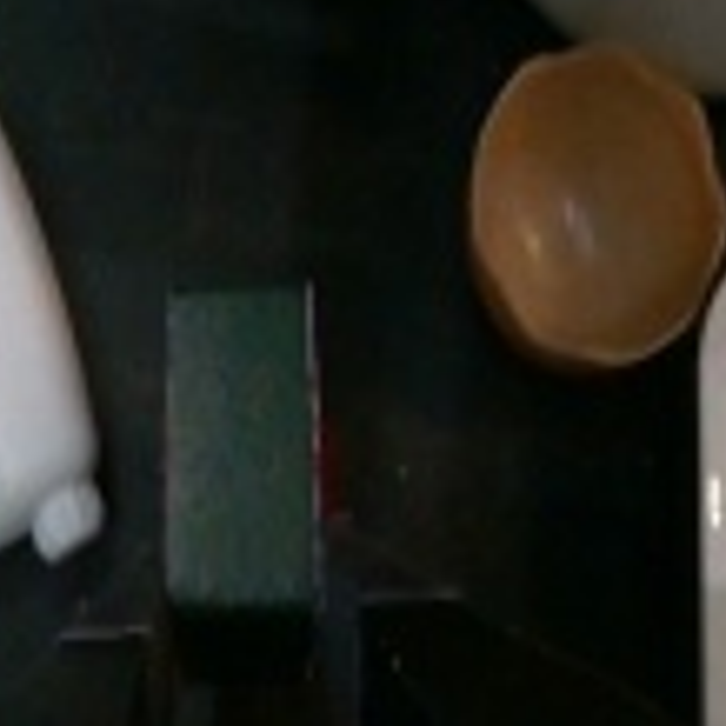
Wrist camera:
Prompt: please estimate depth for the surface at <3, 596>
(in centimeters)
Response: 18.8 cm

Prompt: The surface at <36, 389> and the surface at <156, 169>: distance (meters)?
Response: 0.046 m

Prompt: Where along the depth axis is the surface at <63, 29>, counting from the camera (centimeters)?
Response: 20.5 cm

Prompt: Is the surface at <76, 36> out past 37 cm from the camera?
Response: No

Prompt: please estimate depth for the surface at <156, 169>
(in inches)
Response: 7.9 in

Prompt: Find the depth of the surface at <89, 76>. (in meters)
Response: 0.204 m

